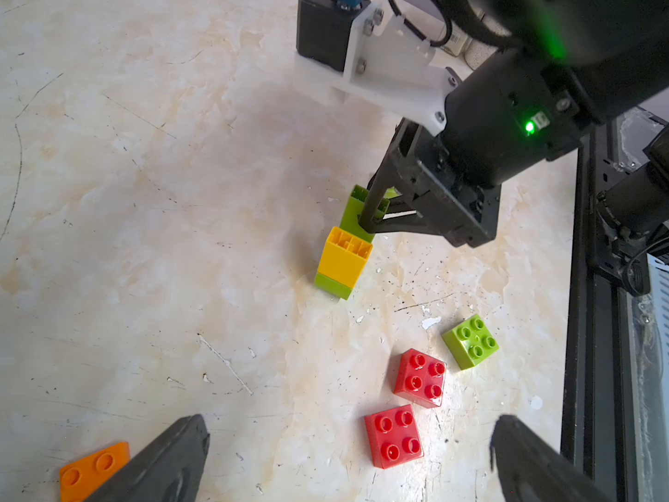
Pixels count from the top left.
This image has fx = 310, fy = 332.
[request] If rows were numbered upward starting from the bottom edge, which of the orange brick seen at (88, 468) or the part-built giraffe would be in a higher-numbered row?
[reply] the part-built giraffe
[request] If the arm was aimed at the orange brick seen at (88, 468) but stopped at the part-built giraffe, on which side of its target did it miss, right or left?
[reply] right
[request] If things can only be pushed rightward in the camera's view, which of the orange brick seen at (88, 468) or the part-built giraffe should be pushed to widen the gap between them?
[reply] the part-built giraffe
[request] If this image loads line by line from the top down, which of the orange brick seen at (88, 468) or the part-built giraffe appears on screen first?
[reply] the part-built giraffe
